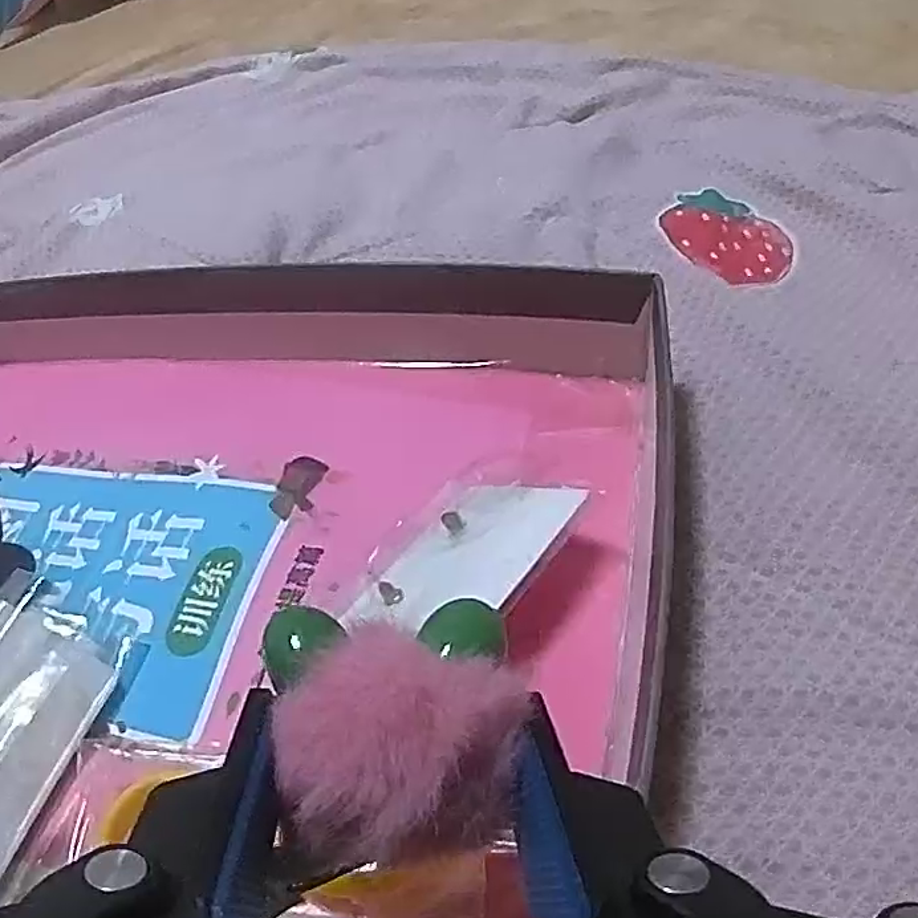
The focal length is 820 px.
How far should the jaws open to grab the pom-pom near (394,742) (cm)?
3.3 centimeters
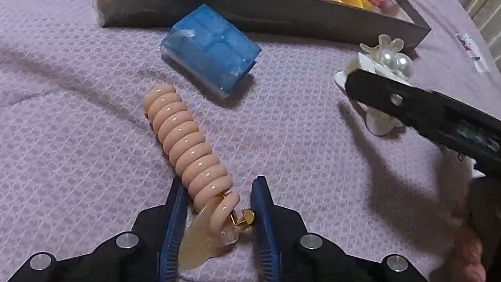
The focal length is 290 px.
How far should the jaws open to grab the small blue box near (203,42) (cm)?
4.2 centimeters
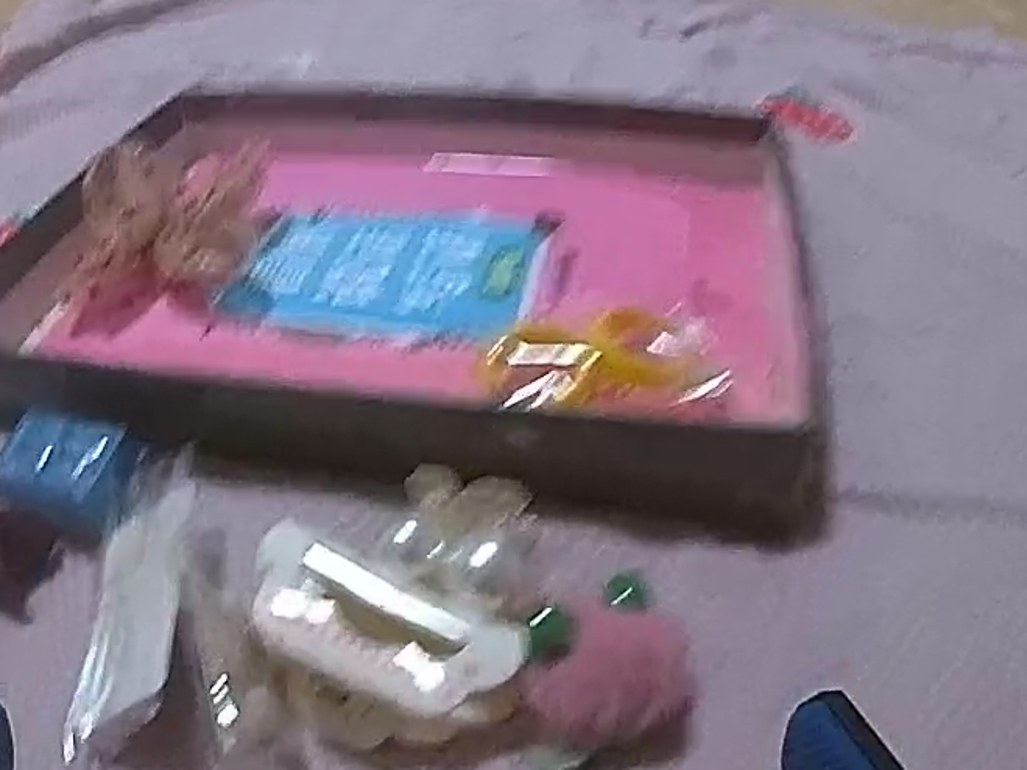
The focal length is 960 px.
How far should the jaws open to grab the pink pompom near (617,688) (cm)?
4.1 centimeters
